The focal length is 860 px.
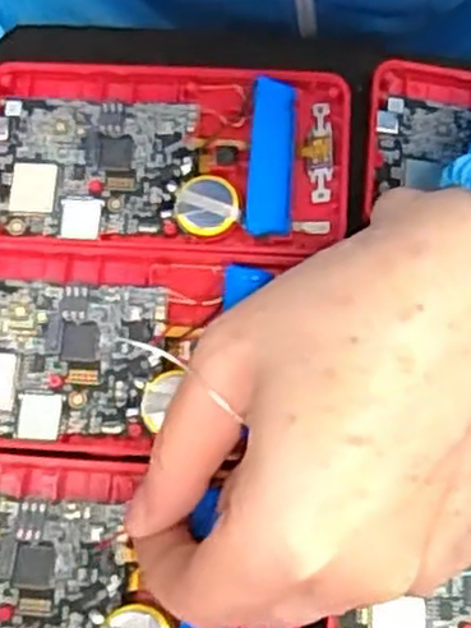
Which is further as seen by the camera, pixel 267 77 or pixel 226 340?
pixel 267 77

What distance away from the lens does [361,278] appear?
201 millimetres

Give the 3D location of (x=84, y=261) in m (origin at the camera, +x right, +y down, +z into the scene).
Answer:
(-0.048, -0.017, 0.280)

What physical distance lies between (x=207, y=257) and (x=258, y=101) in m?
0.053

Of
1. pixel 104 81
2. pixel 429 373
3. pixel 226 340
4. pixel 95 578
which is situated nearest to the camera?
pixel 429 373

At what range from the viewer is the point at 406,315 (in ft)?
0.639

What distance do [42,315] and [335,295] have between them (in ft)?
0.355

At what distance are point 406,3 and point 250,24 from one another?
6.7 cm

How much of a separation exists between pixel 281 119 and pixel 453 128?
0.060 metres

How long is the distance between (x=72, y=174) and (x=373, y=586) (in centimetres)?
16.0

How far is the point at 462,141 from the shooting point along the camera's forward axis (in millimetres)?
283

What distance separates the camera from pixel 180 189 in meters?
0.275

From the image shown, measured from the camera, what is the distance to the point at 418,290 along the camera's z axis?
195 millimetres

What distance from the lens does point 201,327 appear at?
26.7 centimetres

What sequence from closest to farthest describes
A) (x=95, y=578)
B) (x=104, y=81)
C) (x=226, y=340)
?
(x=226, y=340) → (x=95, y=578) → (x=104, y=81)

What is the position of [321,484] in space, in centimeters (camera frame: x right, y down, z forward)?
(1.8, 3.6, 18.6)

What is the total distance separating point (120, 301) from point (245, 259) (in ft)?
0.134

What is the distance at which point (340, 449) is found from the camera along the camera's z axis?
0.188 m

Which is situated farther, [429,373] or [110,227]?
[110,227]

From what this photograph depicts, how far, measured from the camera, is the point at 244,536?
0.189 meters

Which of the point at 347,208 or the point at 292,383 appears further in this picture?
the point at 347,208

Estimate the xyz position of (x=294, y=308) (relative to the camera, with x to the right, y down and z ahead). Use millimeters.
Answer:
(14, -2, 205)

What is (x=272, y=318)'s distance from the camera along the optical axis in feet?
0.687
